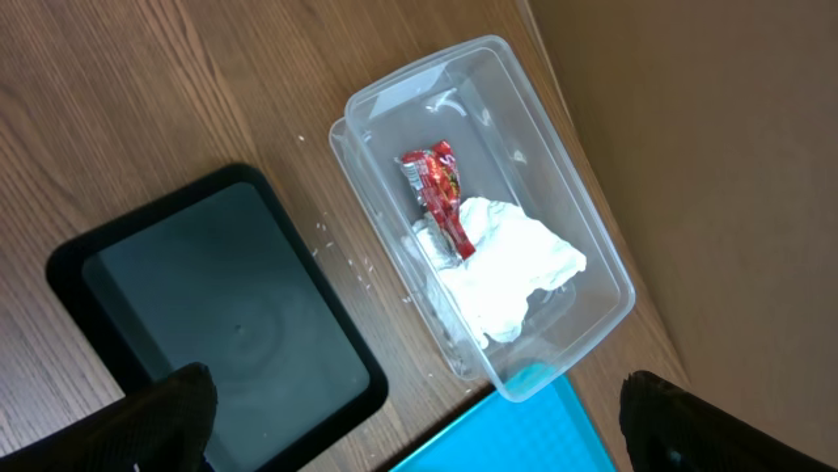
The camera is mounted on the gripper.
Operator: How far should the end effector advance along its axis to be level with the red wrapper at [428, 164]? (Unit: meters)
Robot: Approx. 0.382 meters.
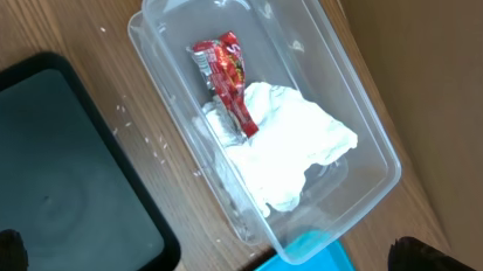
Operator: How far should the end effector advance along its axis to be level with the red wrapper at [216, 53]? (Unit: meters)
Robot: Approx. 0.382 meters.
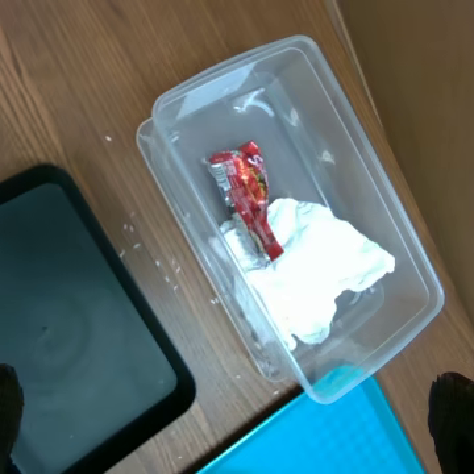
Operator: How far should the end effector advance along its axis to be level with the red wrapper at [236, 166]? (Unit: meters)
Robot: Approx. 0.381 meters.
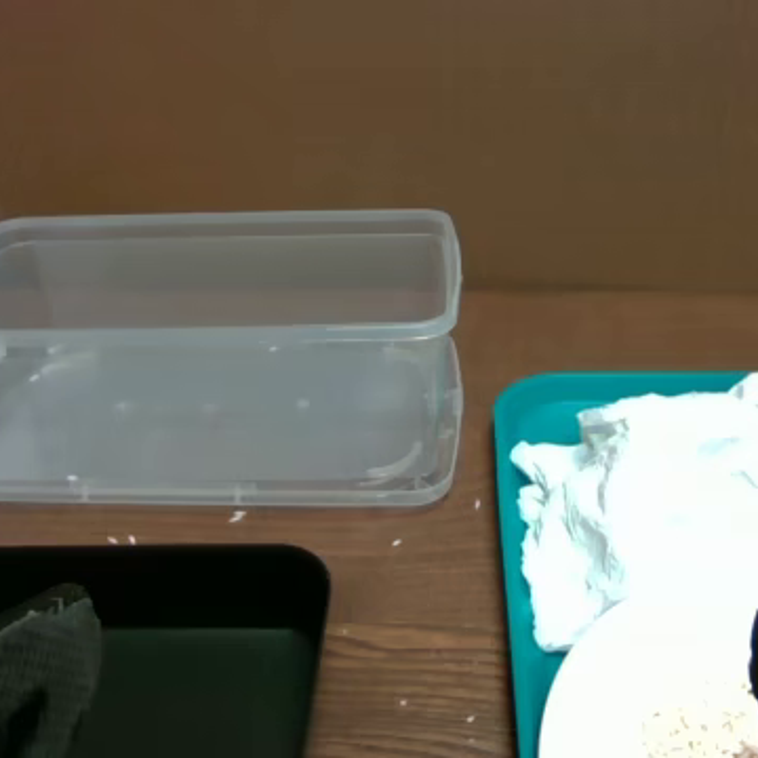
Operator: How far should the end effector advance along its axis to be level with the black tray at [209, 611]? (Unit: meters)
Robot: Approx. 0.148 meters.
